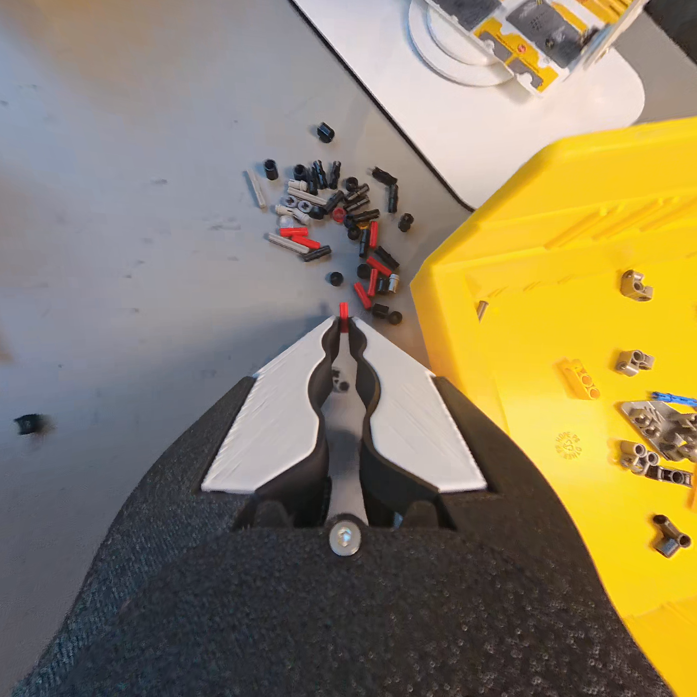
* **the point at column 393, row 245 range from camera:** 6.9 inches.
* **range the point at column 393, row 245 to the yellow bin located at column 547, row 211:** 3.6 inches.
* **the yellow bin located at column 547, row 211 distance from viewpoint:** 3.8 inches.
* **the point at column 105, row 330 depth from viewpoint:** 6.1 inches.
* **range the point at column 105, row 330 to the point at column 7, row 95:** 6.0 inches.
* **depth to the point at column 39, row 316:** 6.0 inches.
